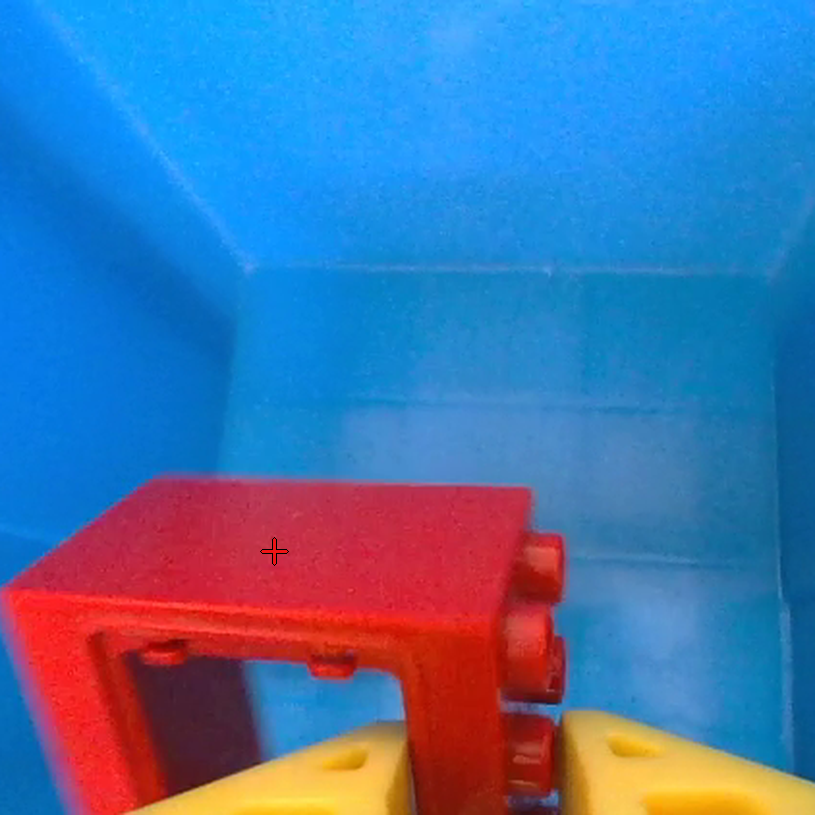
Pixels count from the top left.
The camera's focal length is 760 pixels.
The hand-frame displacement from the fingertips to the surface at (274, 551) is 2 centimeters to the left, 3 centimeters up and 0 centimeters back.
